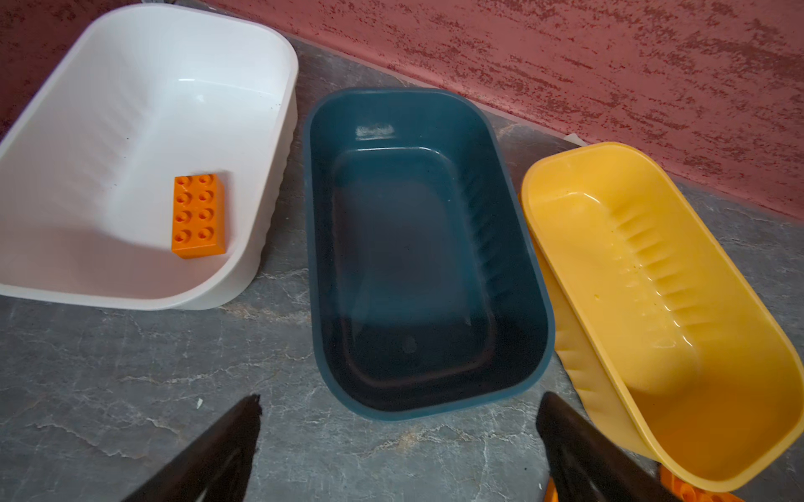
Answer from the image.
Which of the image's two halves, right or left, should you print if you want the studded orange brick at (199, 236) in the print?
left
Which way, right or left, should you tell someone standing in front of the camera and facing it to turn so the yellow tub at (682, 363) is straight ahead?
left
